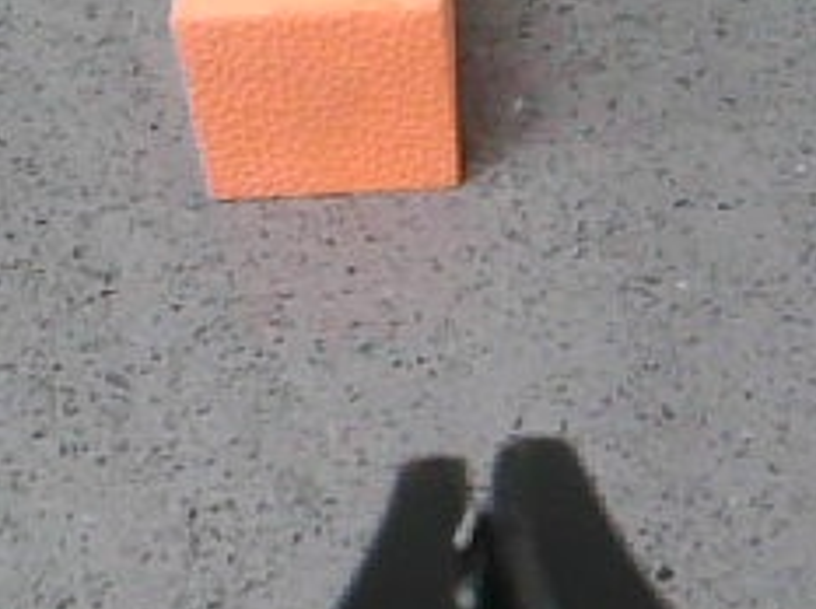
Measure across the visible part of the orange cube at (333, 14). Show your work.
Physical size ≈ 6.0 cm
Opposite edges: (173, 24), (452, 8)
Size in the image = √((452 − 173)² + (24 − 8)²) = 279 px
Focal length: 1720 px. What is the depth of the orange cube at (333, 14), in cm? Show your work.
Distance from the camera = focal length × physical size ÷ size in the image = 1720 × 6.0 ÷ 279 = 37.0 cm
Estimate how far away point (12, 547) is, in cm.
35.1
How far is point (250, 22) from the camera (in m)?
0.370
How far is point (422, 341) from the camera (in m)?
0.381
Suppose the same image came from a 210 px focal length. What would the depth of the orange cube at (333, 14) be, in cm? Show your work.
Distance from the camera = focal length × physical size ÷ size in the image = 210 × 6.0 ÷ 279 = 4.5 cm
